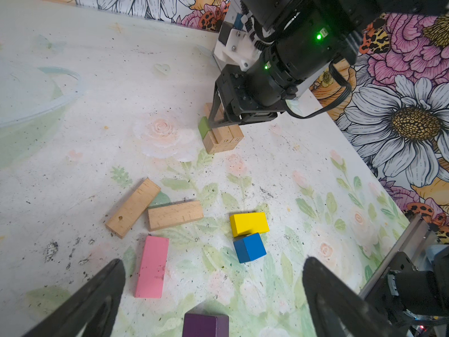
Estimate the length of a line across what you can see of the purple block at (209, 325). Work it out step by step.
True size ≈ 5.3 cm
Opposite edges: (183, 325), (228, 325)
Size in pixels = 228 - 183 = 45 px
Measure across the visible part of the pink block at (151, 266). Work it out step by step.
True size ≈ 2.8 cm
Opposite edges: (140, 265), (164, 269)
Size in pixels = √((164 - 140)² + (269 - 265)²) = 24 px
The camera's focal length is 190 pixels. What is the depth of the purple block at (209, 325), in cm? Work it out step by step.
Distance from the camera = focal length · true size / size in pixels = 190 · 5.3 / 45 = 22.4 cm
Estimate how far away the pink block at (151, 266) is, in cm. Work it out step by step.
Distance from the camera = focal length · true size / size in pixels = 190 · 2.8 / 24 = 22.2 cm
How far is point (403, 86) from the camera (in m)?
0.53
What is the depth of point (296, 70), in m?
0.21
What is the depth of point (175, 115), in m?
0.37
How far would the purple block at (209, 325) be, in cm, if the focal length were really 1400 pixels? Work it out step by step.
Distance from the camera = focal length · true size / size in pixels = 1400 · 5.3 / 45 = 164.9 cm
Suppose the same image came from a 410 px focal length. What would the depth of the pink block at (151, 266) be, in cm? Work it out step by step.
Distance from the camera = focal length · true size / size in pixels = 410 · 2.8 / 24 = 47.8 cm
